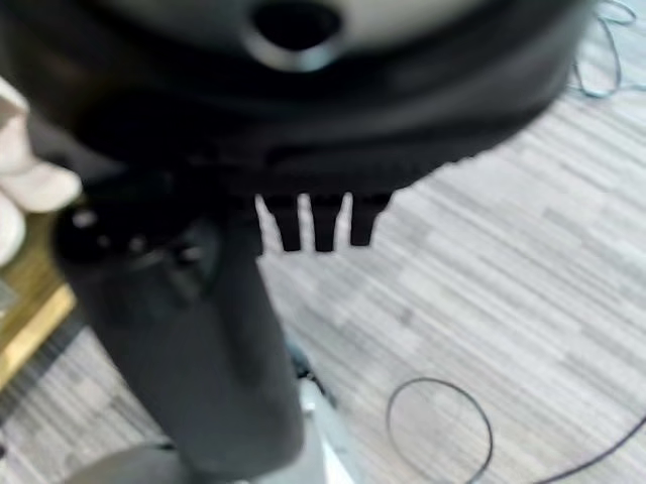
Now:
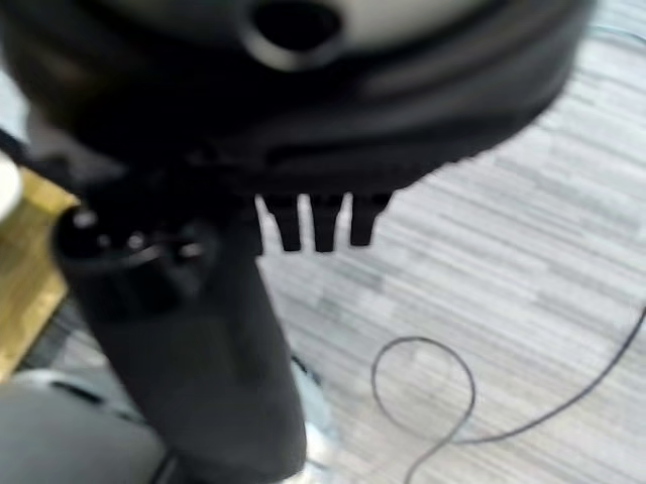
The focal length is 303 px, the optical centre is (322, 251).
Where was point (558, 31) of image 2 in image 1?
on the gripper
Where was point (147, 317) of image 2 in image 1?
on the gripper
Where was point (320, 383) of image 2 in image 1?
[336, 406]
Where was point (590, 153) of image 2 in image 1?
[640, 219]
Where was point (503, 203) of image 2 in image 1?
[545, 255]
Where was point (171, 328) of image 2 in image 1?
on the gripper
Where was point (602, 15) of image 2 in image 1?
out of view
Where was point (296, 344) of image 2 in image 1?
[316, 362]
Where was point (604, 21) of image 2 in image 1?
out of view
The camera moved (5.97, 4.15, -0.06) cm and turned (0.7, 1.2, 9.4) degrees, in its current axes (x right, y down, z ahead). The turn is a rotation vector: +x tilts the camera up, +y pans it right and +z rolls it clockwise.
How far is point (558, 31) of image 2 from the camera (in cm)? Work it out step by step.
In image 1: it moves with the camera, so can't triangulate
Depth by eye ≈ 4.2 cm
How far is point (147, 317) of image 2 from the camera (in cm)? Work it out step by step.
In image 1: it moves with the camera, so can't triangulate
Depth by eye ≈ 6.2 cm
